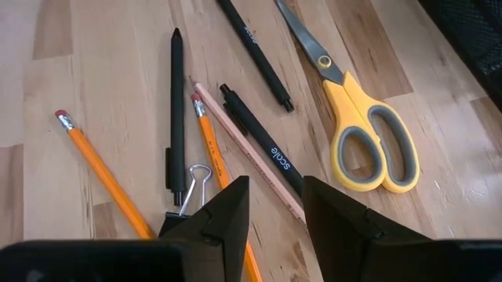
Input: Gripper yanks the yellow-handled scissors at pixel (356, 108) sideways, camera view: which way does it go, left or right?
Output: Left
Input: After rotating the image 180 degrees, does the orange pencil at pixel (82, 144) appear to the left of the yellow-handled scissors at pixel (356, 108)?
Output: No
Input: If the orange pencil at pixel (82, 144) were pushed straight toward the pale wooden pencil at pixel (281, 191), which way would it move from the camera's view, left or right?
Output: Right
